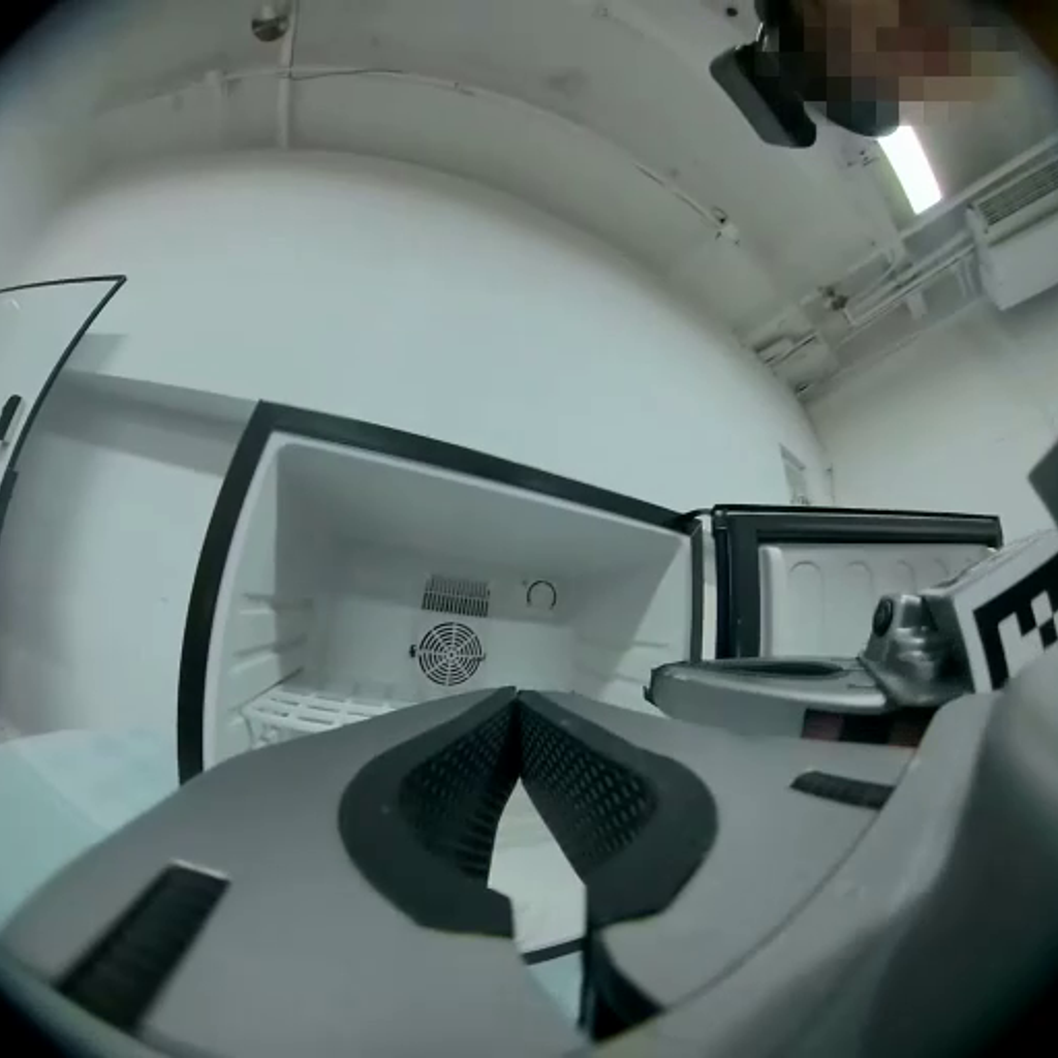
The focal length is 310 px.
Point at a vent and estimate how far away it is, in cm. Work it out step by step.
Pixel: (449, 656)
Opposite edges: (426, 676), (472, 631)
Span in pixels = sqrt((472 - 426)^2 + (676 - 631)^2) = 64 px
Physical span ≈ 8.2 cm
Depth = focal length * physical span / span in pixels = 310 * 8.2 / 64 = 39.7 cm
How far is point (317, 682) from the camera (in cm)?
30.7
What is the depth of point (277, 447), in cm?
17.5
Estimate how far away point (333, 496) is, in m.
0.24
